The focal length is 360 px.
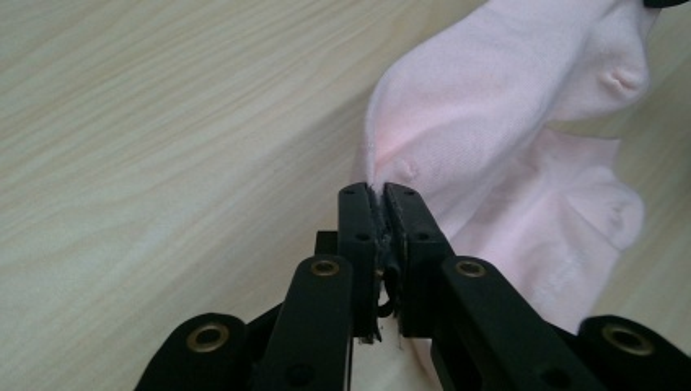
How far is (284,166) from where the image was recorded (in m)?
0.19

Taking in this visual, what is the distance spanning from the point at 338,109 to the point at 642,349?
18.0cm

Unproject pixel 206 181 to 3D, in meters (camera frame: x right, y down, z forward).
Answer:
(-0.072, -0.007, 0.181)

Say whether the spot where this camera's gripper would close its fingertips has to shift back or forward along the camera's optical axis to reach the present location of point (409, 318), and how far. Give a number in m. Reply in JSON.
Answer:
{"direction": "back", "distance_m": 0.036}

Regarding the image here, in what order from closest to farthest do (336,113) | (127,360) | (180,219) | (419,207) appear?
(419,207), (127,360), (180,219), (336,113)

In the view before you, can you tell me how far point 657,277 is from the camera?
0.684 feet

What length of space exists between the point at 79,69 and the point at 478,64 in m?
0.21

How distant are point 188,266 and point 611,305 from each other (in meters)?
0.23

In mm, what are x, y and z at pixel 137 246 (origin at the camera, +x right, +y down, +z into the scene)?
(-97, 24, 165)

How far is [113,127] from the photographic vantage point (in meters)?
0.18

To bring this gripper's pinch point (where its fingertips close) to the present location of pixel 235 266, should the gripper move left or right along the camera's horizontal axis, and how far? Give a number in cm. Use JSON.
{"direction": "left", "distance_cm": 6.2}

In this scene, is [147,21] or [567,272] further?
[147,21]

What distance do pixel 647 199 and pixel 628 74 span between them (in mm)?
125

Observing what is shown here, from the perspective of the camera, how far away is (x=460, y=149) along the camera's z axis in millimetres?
100

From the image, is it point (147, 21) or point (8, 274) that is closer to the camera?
point (8, 274)

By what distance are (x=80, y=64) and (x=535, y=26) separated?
22.3 centimetres

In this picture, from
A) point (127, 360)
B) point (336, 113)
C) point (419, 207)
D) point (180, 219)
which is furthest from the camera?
point (336, 113)

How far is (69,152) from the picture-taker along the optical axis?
0.17 metres

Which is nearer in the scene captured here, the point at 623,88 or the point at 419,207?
the point at 419,207

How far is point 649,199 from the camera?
22.8 cm

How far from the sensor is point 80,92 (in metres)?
0.19

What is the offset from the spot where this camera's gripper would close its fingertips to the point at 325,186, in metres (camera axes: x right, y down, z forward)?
(-0.021, -0.012, 0.078)

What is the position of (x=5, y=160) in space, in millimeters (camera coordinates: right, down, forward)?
(-163, -17, 168)

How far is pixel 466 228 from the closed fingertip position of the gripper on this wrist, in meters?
0.10

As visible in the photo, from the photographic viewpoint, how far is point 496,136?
10.2 centimetres

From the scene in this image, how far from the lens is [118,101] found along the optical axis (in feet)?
0.62

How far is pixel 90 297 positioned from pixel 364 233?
0.14 meters
